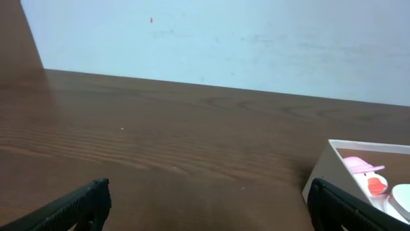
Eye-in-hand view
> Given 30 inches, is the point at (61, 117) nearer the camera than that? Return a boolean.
True
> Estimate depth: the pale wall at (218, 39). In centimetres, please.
54.6 centimetres
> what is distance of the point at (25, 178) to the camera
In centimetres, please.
29.0 centimetres
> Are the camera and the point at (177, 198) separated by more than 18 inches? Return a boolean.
False
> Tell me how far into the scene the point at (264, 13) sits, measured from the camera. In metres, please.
0.506 metres
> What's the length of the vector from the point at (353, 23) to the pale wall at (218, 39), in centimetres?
33.0 centimetres
